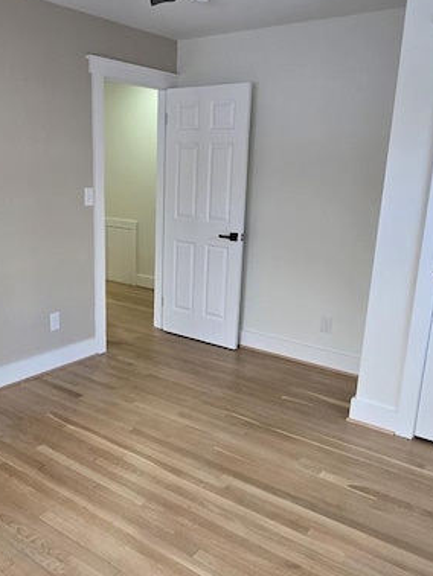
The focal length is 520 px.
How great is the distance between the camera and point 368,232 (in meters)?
3.65

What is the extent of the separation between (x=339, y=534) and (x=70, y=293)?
241 centimetres

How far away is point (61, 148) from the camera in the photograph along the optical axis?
3430 millimetres

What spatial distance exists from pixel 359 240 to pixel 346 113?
87 centimetres

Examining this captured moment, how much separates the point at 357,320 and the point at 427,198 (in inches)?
48.1

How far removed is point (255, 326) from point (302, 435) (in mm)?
1429

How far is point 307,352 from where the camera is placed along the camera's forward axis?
4014 mm

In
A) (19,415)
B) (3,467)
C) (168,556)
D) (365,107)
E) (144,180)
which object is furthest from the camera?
(144,180)

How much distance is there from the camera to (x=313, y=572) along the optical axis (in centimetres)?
194

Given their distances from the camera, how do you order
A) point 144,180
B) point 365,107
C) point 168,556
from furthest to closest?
point 144,180
point 365,107
point 168,556

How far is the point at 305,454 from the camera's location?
8.96 ft

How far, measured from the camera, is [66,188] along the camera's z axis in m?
3.51

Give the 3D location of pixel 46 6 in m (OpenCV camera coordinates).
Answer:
(-1.08, -1.75, 3.18)

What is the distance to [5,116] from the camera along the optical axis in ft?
10.0

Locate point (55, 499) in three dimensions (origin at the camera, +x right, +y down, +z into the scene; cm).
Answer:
(-72, 94, 222)

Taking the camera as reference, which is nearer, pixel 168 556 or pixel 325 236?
pixel 168 556

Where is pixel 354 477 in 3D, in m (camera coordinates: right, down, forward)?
(0.66, 0.93, 2.57)

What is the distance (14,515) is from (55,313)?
1.73 metres

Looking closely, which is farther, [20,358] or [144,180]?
[144,180]

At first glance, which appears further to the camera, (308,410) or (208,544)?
(308,410)

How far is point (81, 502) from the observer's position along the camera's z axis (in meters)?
2.21

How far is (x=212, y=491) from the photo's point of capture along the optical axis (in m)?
2.36

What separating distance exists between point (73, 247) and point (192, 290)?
3.75ft
